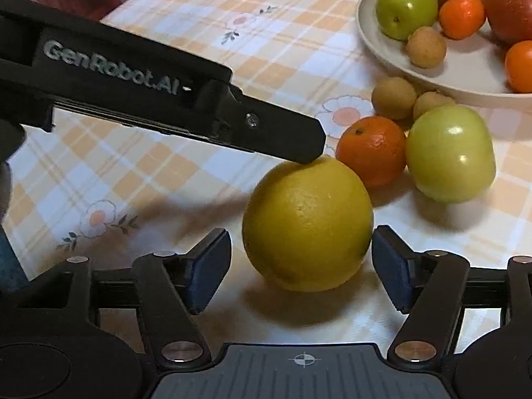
Out of the large yellow citrus at (307, 223) and the green apple at (450, 154), which is closer in? The large yellow citrus
I'm about to grab the large yellow citrus at (307, 223). How wide is it? About 0.049m
At what distance from the camera does the mandarin at (371, 151) appear? About 0.190m
